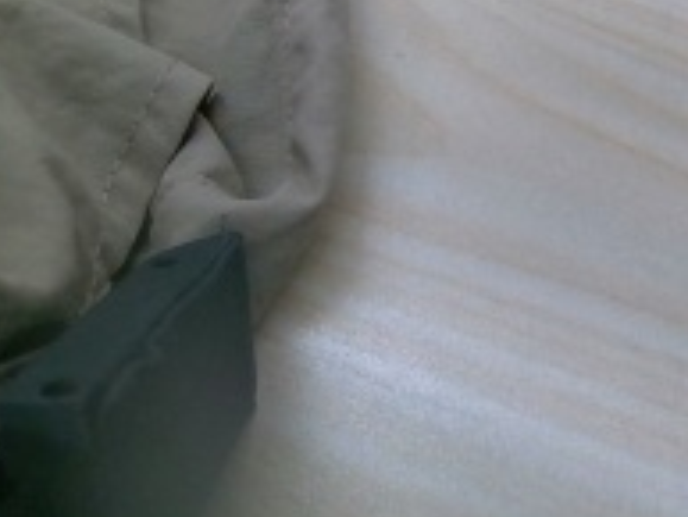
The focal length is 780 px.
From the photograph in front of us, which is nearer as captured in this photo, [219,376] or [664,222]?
[219,376]

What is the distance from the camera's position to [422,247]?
118 mm

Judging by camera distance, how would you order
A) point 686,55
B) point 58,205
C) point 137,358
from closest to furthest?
point 137,358, point 58,205, point 686,55

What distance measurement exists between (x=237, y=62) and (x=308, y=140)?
0.02 meters

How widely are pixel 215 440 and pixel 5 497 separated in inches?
0.91

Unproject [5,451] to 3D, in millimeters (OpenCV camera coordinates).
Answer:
(-26, 15, 67)

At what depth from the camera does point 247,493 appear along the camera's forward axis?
0.11 metres

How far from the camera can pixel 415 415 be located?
0.11 meters

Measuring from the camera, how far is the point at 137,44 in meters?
0.11

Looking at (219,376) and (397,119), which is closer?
(219,376)

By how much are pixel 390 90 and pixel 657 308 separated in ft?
0.19

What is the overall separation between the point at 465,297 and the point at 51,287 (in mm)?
54

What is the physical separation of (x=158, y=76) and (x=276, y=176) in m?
0.02

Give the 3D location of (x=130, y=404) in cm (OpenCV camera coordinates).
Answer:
(-1.8, 1.2, 7.0)

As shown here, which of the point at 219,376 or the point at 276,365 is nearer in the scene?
the point at 219,376

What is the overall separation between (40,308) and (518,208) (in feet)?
0.22

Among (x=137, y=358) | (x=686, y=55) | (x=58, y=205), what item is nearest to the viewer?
(x=137, y=358)

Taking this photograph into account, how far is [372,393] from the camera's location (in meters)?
0.11

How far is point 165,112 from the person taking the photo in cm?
11.1

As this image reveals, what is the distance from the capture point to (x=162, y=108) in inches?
4.37

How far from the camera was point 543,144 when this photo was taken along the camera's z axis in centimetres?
12.3

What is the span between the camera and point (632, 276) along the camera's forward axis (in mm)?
110

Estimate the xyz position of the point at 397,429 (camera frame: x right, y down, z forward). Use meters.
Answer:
(0.008, 0.023, 0.106)
